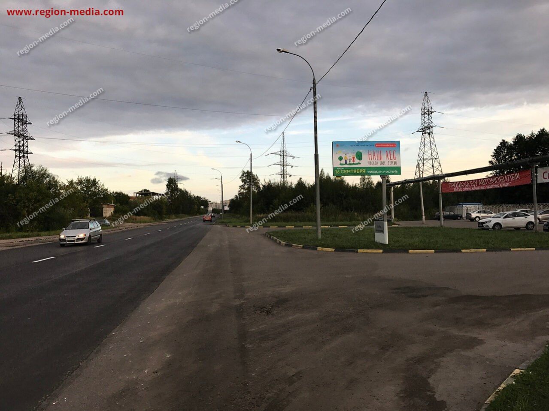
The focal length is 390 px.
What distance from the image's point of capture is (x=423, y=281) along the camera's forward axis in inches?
387

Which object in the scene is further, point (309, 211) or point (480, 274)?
point (309, 211)

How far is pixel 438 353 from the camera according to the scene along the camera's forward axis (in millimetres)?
5000

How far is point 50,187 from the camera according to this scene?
36.8 meters

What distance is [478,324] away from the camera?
624 centimetres

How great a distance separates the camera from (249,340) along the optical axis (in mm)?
5629

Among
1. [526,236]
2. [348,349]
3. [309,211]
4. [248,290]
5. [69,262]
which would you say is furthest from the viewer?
[309,211]

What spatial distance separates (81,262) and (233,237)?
1468 cm

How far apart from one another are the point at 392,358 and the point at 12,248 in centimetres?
2339

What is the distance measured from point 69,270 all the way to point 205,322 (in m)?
8.09

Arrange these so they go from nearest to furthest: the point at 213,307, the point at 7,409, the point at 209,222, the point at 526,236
the point at 7,409 < the point at 213,307 < the point at 526,236 < the point at 209,222

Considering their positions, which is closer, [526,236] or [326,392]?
[326,392]

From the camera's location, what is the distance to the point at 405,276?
10609mm

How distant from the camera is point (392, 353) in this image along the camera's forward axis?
16.5 feet

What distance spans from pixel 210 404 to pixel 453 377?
2678mm

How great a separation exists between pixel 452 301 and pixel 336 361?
408cm

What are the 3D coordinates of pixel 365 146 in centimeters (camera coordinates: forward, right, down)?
(2108, 500, -322)

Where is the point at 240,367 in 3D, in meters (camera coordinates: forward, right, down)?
(4.64, -0.41, 1.95)

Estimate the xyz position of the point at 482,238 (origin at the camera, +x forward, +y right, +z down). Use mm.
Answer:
(20641, 11132, 1771)

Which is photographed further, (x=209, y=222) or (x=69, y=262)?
(x=209, y=222)

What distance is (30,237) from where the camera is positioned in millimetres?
28734

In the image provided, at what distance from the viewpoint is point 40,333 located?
597 centimetres

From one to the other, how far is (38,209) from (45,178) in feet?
57.4
